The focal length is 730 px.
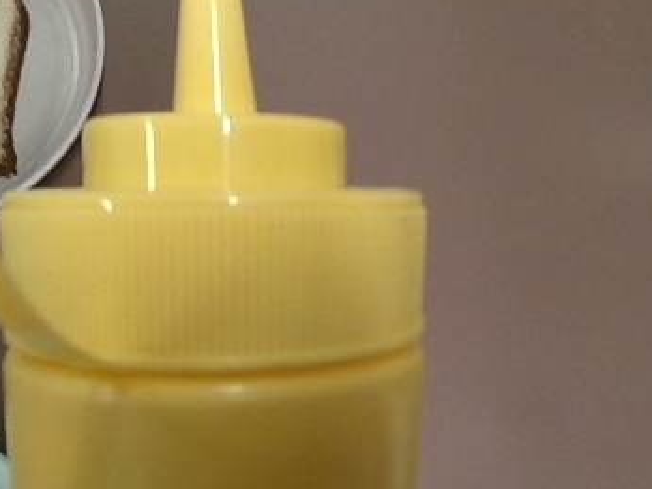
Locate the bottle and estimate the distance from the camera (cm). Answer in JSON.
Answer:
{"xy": [212, 461], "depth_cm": 7.8}

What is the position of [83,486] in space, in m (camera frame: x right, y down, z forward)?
(-0.028, 0.027, 0.079)

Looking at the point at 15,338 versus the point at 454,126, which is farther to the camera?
the point at 454,126

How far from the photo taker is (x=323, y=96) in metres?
0.406

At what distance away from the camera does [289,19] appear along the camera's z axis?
1.366ft

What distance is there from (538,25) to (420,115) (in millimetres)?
93

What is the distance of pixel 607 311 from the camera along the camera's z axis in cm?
39.6

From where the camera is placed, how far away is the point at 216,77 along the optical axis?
99mm

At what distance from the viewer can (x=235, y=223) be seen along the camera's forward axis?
78mm

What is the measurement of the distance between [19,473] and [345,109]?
339mm

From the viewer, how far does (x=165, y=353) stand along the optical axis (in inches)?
2.99

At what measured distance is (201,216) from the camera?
0.255 feet

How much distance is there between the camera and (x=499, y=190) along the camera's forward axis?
0.406m

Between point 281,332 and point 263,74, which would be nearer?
point 281,332

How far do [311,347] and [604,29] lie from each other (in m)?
0.420

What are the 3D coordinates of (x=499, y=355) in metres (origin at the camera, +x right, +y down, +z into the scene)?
(0.091, 0.058, 0.381)

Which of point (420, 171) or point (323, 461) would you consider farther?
point (420, 171)

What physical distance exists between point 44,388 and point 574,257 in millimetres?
363
